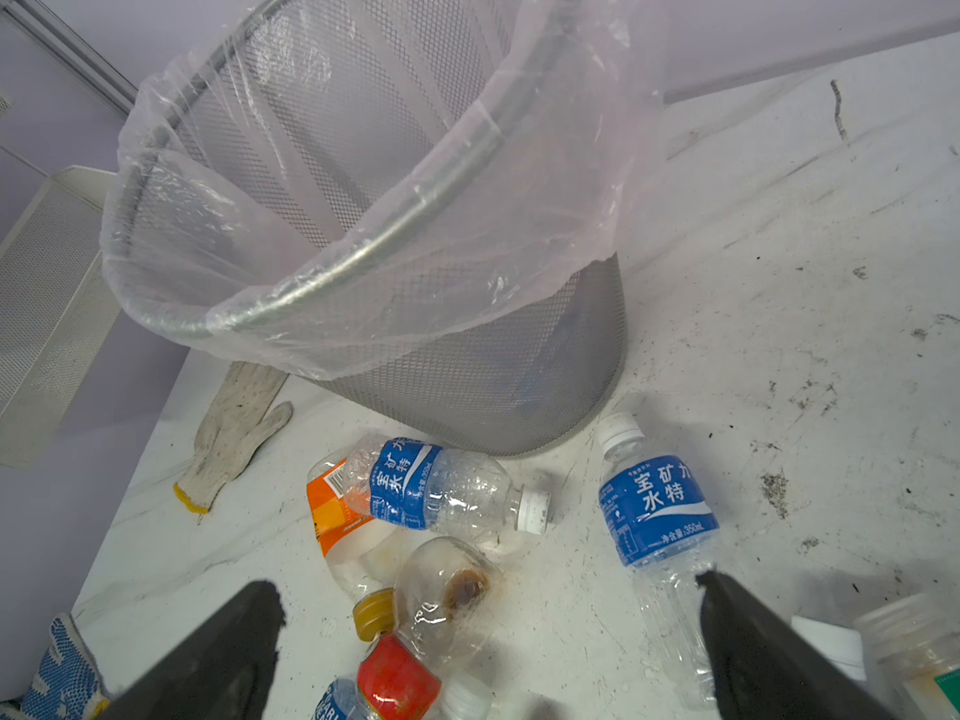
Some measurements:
To center on the crushed blue-labelled bottle at pixel (658, 516), the arm must translate right.
The remaining forward travel before the fingers are even with the crushed blue-labelled bottle at pixel (658, 516) is 132 millimeters.
